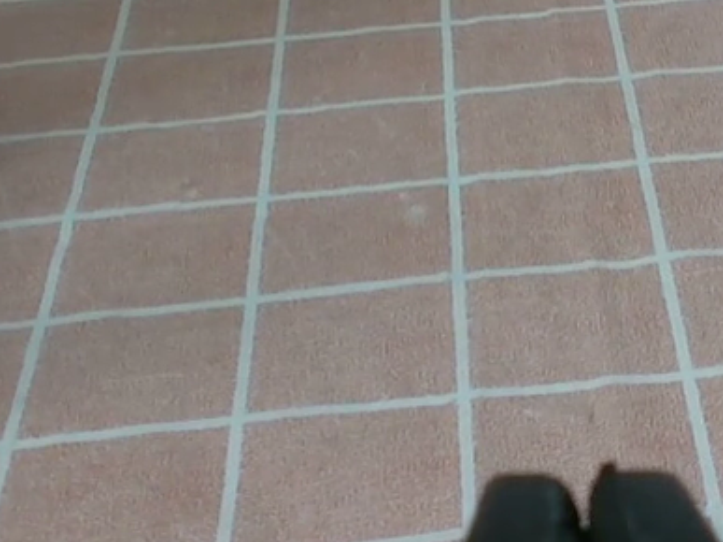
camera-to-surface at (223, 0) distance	20.7 in
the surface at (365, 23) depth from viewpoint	19.9 in
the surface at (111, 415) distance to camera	15.3 in
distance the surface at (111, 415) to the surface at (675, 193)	5.8 in
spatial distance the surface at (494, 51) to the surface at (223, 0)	3.7 in
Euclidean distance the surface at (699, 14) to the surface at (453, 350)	6.1 in
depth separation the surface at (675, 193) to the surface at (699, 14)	2.5 in
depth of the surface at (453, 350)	15.3 in
